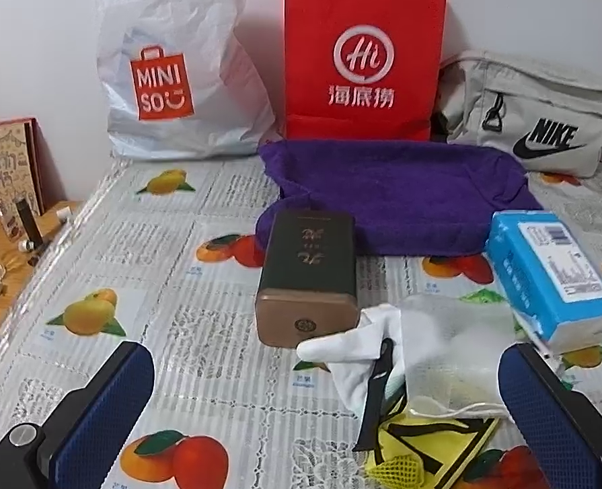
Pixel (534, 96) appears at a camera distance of 54.2 centimetres.
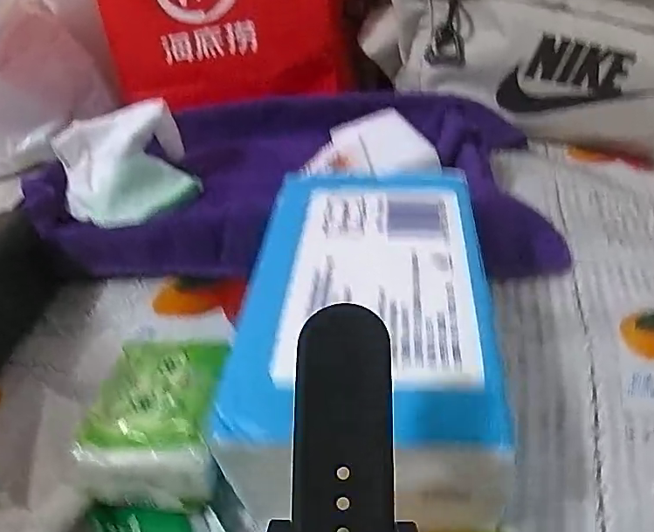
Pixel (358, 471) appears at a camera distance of 10.0 centimetres.
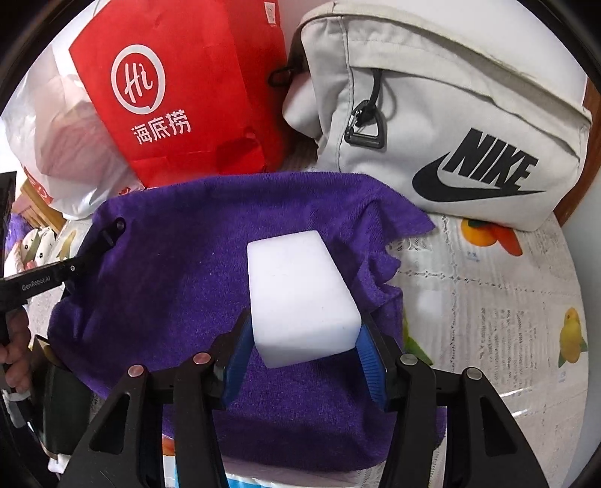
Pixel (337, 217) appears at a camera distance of 18.2 centimetres.
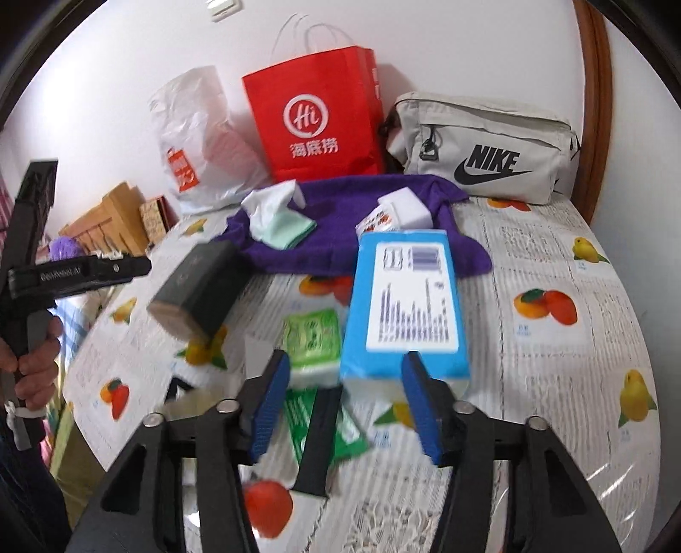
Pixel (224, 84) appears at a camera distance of 44.2 centimetres.
